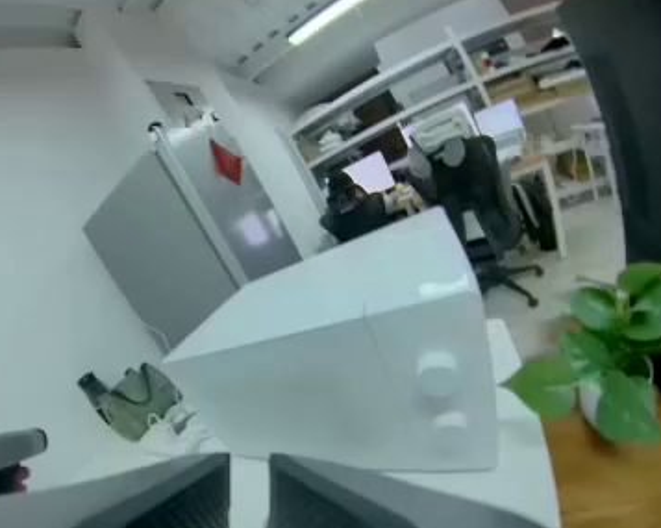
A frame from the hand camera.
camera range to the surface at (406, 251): 13.7 in
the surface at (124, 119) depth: 46.7 in
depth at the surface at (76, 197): 33.3 in
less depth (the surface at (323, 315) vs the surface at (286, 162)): the surface at (323, 315)
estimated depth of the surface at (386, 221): 83.2 in
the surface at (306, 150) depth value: 119.2 in
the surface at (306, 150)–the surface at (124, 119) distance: 80.3 in
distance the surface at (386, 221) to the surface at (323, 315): 75.3 in
